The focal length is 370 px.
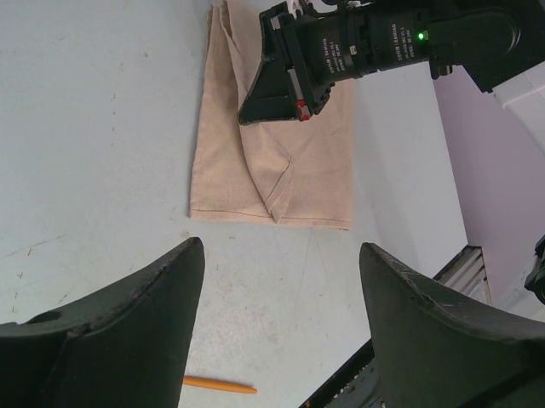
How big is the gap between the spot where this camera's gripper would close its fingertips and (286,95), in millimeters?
241

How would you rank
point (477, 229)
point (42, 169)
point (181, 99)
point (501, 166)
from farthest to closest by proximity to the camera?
point (477, 229) → point (501, 166) → point (181, 99) → point (42, 169)

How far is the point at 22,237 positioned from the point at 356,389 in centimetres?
47.5

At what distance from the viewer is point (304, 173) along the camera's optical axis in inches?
19.46

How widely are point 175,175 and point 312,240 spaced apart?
0.21 metres

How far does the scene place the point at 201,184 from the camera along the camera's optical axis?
400mm

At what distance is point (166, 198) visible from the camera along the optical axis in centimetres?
37.8

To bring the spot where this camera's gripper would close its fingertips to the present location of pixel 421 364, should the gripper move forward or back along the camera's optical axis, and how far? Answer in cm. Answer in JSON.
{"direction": "back", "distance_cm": 6.8}

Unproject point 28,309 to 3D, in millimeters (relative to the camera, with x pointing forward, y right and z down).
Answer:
(301, -199, 87)

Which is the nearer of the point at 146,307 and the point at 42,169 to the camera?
the point at 146,307

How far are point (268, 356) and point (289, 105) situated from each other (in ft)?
0.98

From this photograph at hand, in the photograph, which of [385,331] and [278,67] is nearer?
[385,331]

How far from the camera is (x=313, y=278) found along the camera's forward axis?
0.50 metres

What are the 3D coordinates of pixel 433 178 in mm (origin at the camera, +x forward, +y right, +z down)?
(715, 320, -51)

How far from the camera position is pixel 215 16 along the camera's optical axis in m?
0.42

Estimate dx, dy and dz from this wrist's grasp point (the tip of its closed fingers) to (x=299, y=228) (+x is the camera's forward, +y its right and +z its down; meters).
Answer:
(0.339, 0.033, 0.014)

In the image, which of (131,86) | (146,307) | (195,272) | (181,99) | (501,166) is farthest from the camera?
(501,166)

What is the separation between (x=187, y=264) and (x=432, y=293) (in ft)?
0.27

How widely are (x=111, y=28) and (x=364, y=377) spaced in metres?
0.56

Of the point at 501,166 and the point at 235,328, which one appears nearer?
the point at 235,328

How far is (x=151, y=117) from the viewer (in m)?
0.37

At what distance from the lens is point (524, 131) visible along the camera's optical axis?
68.4cm

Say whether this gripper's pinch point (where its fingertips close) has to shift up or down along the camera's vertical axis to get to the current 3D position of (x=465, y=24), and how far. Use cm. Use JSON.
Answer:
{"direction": "up", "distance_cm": 14.0}

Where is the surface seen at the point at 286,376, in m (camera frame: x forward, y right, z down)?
(0.461, 0.018, 0.219)

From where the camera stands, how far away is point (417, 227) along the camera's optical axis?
66.8cm

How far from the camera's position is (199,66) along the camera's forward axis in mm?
410

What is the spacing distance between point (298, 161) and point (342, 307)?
223 millimetres
